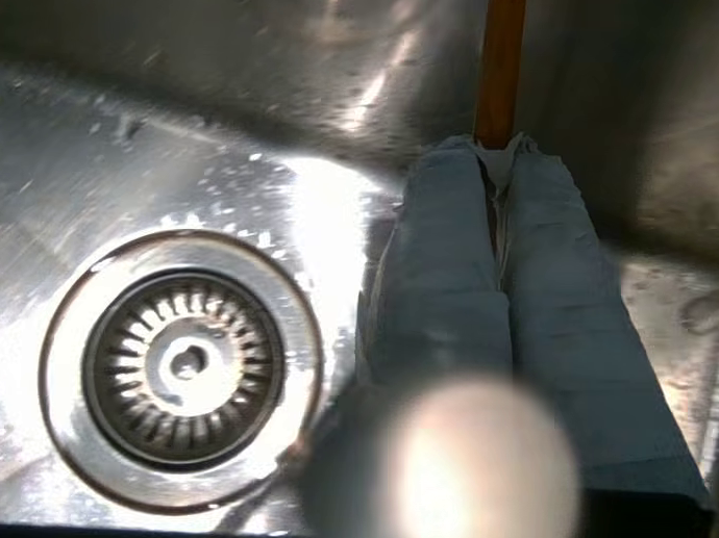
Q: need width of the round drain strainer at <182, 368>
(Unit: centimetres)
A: 8.3cm
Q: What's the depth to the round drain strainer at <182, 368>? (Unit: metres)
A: 0.288m
